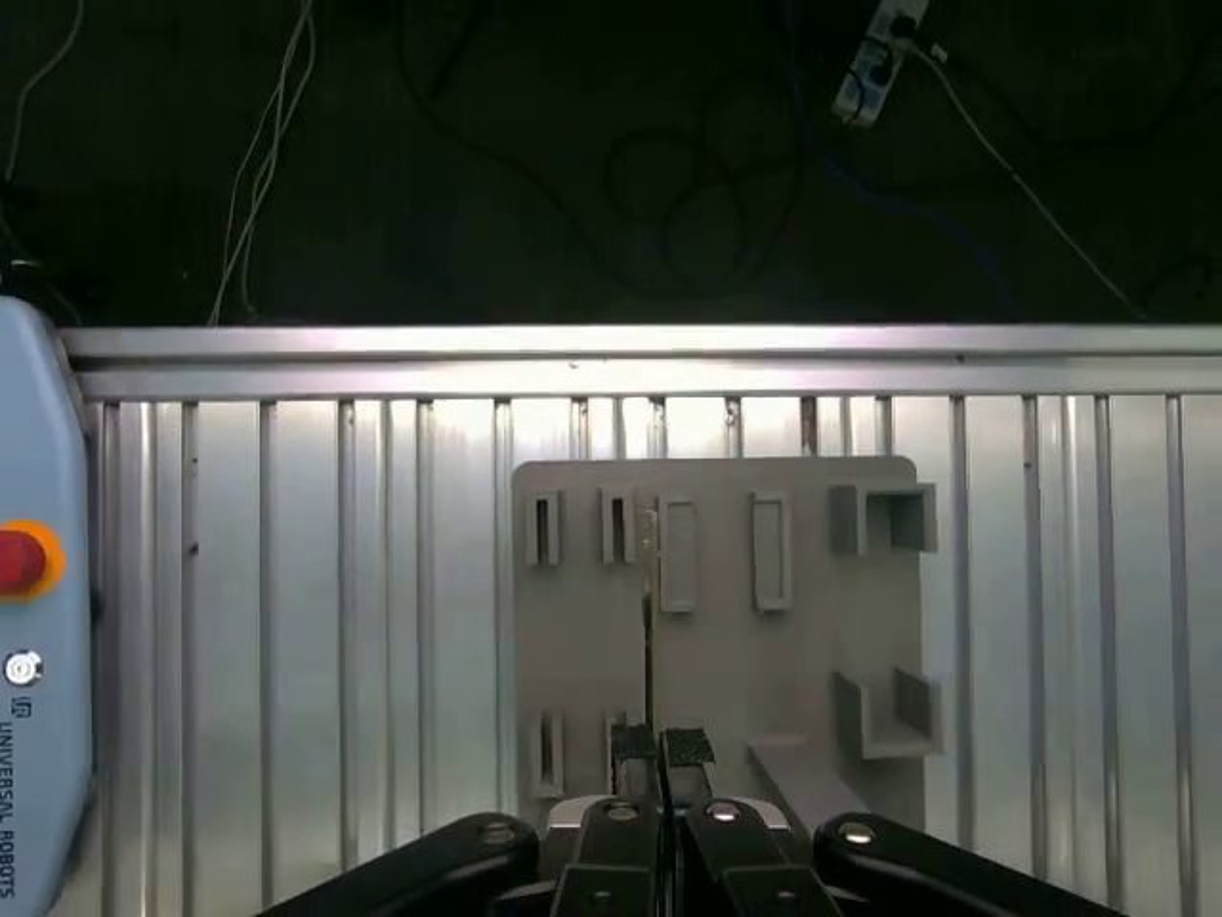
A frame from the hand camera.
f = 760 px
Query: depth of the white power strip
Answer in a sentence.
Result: I'd say 1.236 m.
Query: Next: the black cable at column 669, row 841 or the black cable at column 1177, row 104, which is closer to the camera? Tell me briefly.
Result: The black cable at column 669, row 841.
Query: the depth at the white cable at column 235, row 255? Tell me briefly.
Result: 1.212 m, roughly.
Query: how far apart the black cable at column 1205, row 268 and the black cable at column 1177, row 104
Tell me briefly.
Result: 0.286 m
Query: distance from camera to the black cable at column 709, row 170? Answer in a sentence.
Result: The black cable at column 709, row 170 sits about 1.236 m away.
